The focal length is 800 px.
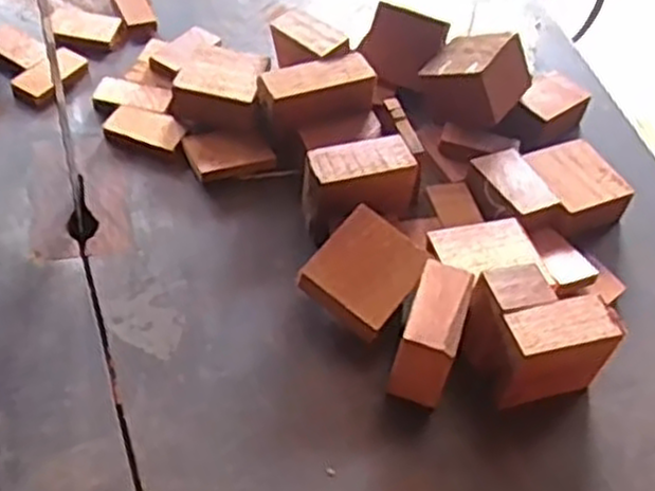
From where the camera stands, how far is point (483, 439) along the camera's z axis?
440 mm

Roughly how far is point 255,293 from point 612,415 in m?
0.215

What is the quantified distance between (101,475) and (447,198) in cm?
28.6

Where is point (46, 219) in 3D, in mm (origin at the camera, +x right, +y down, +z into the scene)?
(-180, -17, 506)

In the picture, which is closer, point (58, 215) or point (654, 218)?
point (58, 215)

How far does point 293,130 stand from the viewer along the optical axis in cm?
54.0

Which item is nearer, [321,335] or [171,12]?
[321,335]

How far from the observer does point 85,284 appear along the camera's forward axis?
18.77 inches

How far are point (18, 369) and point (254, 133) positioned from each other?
8.76 inches

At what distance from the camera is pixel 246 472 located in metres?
0.411

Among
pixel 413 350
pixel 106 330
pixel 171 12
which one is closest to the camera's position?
pixel 413 350

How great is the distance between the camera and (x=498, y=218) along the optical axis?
0.535m

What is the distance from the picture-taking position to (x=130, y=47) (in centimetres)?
62.9

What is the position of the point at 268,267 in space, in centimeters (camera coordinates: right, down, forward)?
(-3.7, 1.4, 50.1)

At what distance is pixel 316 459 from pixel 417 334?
3.33 inches

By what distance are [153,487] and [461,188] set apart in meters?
0.285

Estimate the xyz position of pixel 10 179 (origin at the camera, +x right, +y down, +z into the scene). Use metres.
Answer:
(-0.211, -0.044, 0.525)

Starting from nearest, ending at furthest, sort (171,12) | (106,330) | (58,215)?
(106,330), (58,215), (171,12)

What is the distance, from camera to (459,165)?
56.4cm

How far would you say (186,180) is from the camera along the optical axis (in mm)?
544

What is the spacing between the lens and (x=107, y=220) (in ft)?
1.682

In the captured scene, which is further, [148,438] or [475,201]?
[475,201]

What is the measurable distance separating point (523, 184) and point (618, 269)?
8.2cm
